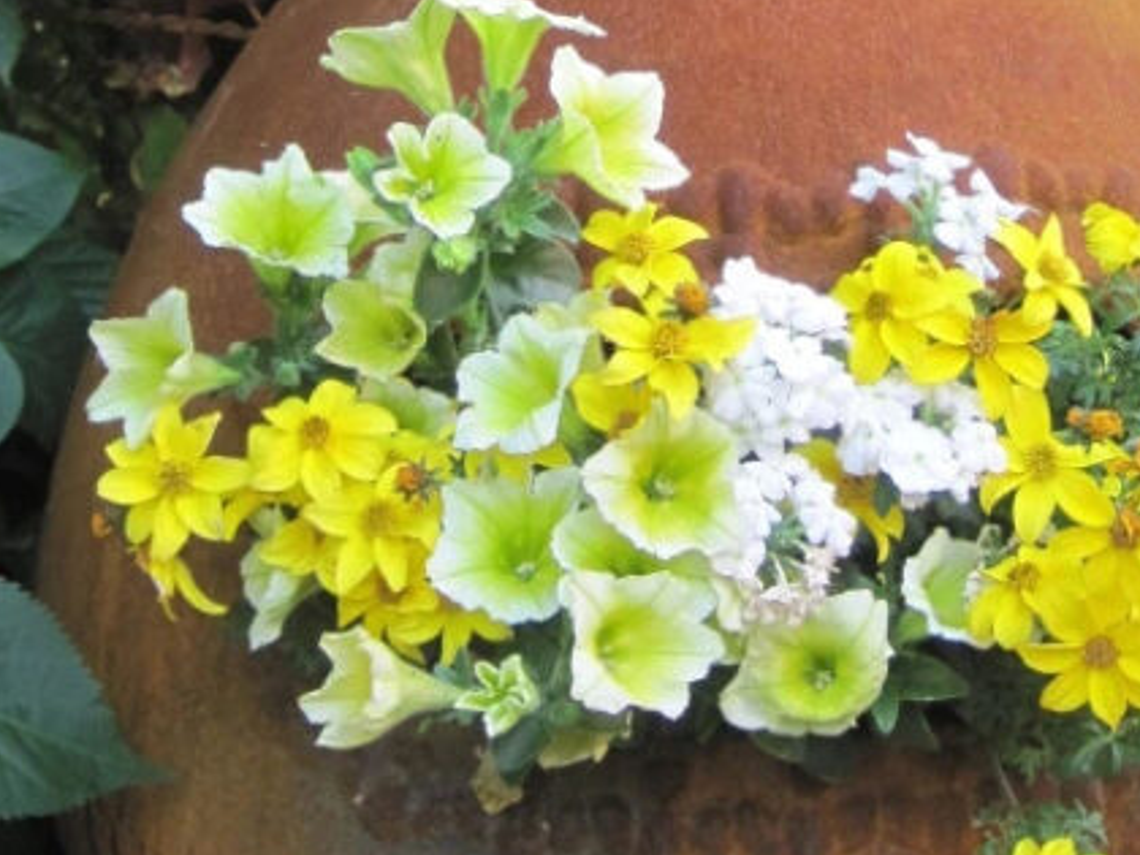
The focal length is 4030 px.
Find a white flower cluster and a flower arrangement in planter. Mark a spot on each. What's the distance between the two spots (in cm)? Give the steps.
White flower cluster: at (834, 413), depth: about 105.7 cm
Flower arrangement in planter: at (742, 470), depth: about 104.8 cm
Offset in the image plane: about 2.8 cm
Depth offset = 105.7 - 104.8 = 0.9 cm
Total distance = sqrt(offset in the image plane^2 + depth offset^2) = sqrt(2.8^2 + 0.9^2) = 2.9 cm
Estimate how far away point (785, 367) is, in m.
1.06
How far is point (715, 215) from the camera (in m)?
1.15
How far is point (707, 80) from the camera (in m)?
1.18
